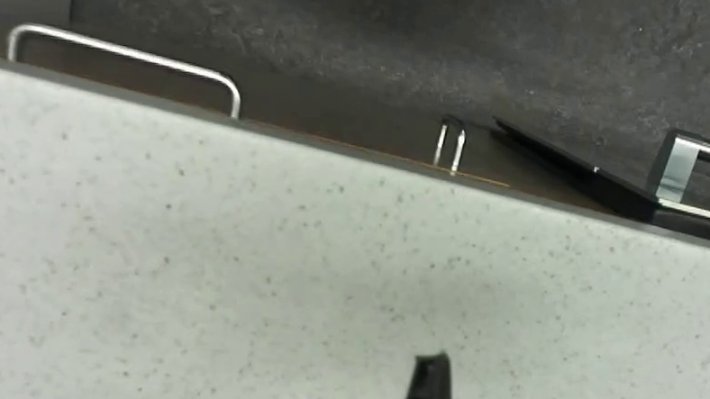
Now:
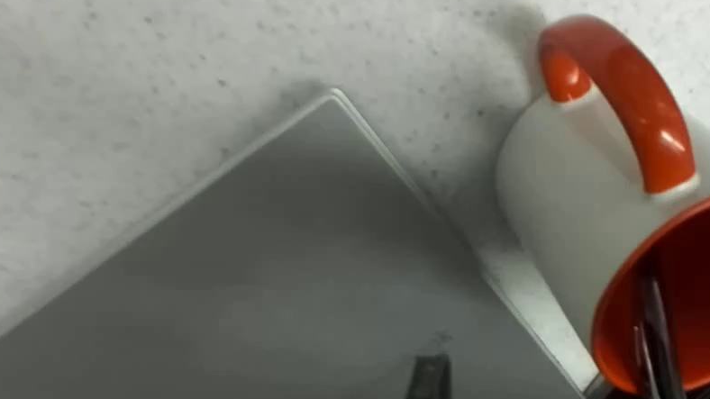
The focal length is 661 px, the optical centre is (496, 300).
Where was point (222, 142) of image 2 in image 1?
out of view
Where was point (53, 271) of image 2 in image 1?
out of view
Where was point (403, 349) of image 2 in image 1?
out of view
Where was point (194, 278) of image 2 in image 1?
out of view
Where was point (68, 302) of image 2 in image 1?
out of view
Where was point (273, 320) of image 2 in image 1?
out of view
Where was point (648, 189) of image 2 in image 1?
out of view
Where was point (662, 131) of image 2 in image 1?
out of view
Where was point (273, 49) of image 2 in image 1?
out of view
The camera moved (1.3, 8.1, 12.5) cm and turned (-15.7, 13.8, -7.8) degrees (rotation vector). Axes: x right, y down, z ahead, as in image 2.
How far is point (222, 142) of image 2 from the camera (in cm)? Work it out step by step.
In image 1: out of view, so can't triangulate
Depth ~ 22.8 cm
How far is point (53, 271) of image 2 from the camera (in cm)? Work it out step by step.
In image 1: out of view, so can't triangulate
Depth ~ 23.7 cm
